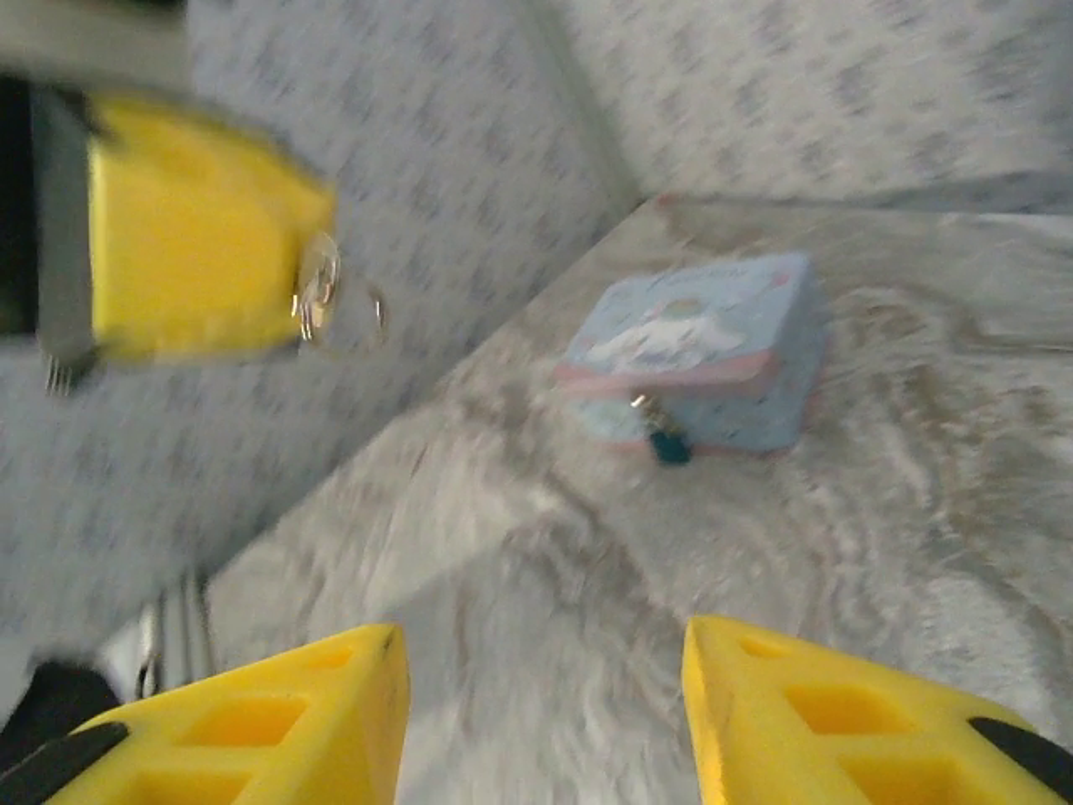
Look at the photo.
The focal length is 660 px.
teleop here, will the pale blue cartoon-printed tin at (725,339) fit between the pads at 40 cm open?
Yes.
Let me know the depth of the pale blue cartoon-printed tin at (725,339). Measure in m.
0.431 m.
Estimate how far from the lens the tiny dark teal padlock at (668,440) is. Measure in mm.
466 mm.
